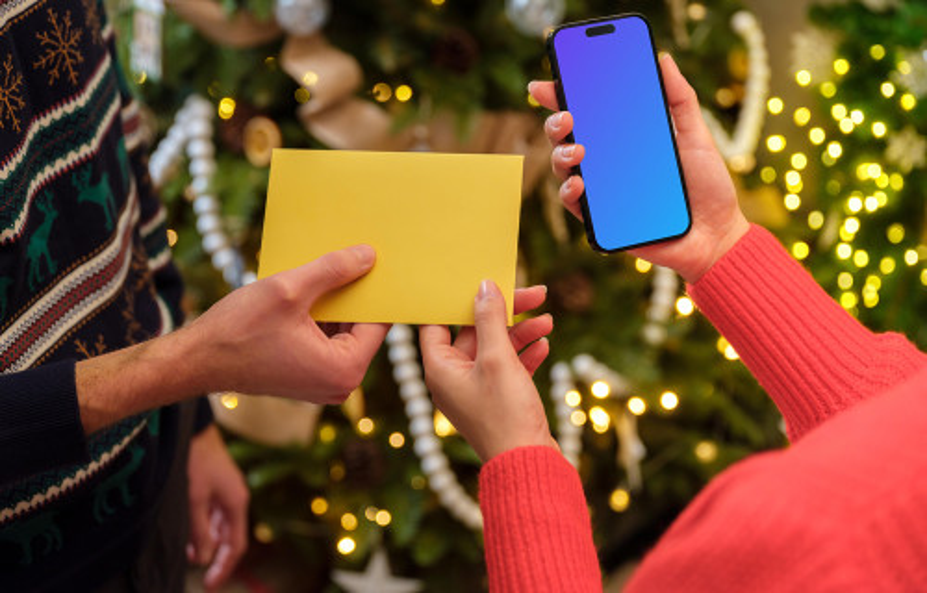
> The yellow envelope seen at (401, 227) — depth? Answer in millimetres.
661 millimetres
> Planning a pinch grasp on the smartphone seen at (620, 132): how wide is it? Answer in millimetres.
67 millimetres
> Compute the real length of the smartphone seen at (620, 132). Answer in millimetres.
152 millimetres
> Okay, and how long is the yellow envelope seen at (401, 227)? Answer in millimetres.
153 millimetres
